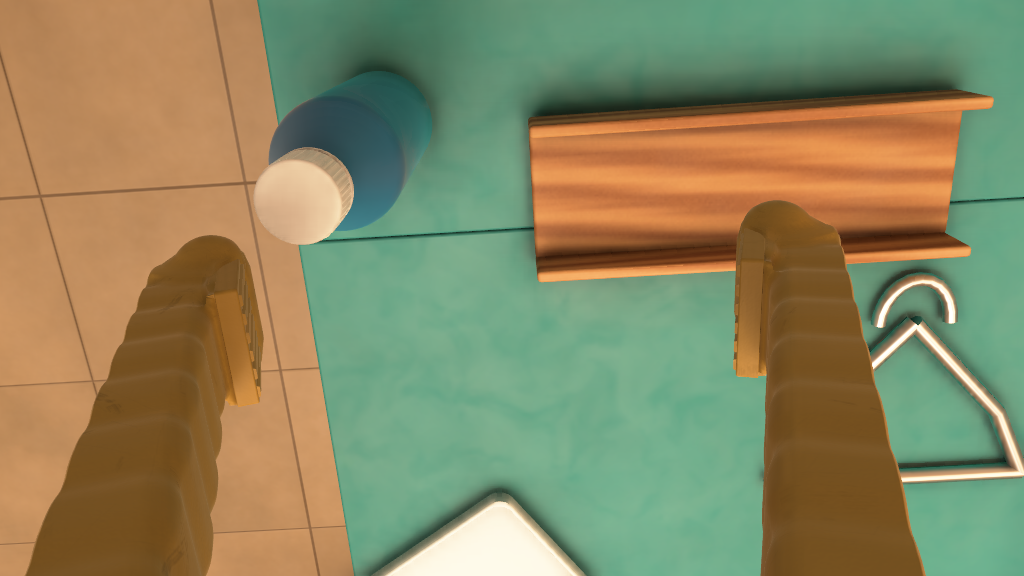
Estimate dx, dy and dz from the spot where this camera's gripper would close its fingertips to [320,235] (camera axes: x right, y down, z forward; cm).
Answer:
(-5.5, -1.5, 1.1)

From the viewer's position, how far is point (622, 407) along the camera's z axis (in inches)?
18.05

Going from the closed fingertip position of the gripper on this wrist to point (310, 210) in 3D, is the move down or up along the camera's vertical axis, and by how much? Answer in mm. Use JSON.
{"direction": "up", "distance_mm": 22}

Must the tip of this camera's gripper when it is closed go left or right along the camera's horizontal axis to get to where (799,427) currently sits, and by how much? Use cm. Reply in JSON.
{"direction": "right", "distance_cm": 5.0}

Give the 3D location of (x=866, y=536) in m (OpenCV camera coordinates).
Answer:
(0.044, 0.031, 0.095)

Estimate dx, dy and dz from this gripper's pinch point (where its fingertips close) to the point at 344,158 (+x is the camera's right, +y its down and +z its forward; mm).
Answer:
(-53, -43, 33)

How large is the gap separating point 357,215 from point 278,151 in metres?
0.04

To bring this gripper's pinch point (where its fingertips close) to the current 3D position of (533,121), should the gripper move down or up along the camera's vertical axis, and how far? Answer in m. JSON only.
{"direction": "up", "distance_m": 0.080}

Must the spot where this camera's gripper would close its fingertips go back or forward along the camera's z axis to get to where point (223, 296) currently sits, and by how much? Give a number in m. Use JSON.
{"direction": "back", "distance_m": 0.042}

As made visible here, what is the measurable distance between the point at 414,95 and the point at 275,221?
5.84 inches

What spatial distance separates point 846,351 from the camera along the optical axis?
0.466 ft

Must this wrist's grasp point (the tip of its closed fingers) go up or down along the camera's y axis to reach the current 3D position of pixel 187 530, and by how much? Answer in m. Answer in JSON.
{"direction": "down", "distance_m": 0.039}

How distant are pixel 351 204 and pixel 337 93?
0.192 feet

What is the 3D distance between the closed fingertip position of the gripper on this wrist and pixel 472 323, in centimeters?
20.8

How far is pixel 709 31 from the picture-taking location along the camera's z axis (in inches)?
15.12

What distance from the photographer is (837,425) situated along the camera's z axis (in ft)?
0.39

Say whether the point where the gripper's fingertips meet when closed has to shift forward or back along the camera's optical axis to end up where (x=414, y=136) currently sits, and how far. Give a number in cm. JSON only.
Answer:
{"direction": "forward", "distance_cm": 9.4}

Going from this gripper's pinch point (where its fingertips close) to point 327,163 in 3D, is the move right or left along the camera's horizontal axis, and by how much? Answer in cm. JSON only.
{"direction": "left", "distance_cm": 5.3}

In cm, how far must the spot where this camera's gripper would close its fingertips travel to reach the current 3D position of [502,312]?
20.4

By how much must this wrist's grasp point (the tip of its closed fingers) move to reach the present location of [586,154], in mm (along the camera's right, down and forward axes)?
(43, -67, 164)
